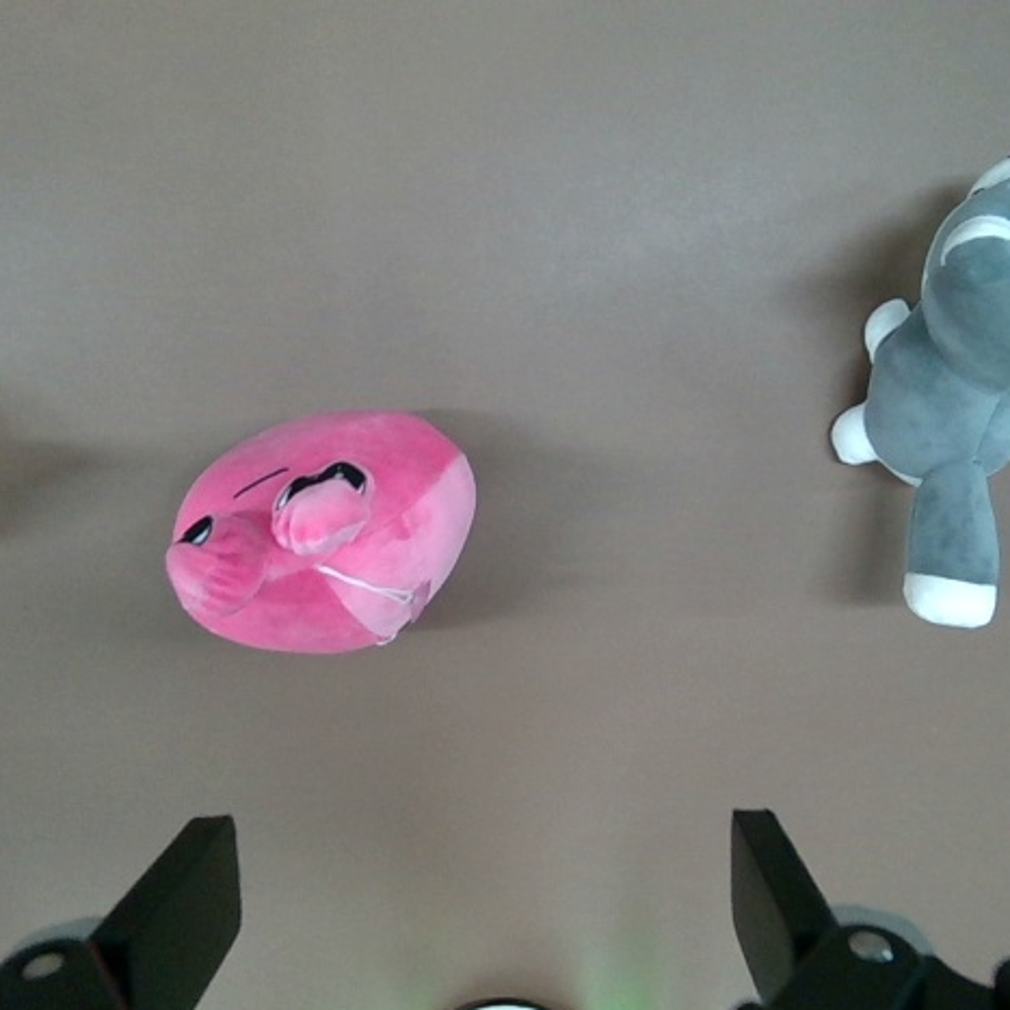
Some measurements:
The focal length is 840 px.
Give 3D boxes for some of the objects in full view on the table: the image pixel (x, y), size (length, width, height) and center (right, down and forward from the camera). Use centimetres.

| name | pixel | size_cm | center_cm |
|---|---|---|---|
| pink plush toy | [329, 533] | [15.2, 13.2, 19.9] | [-9.5, 1.5, 49.4] |

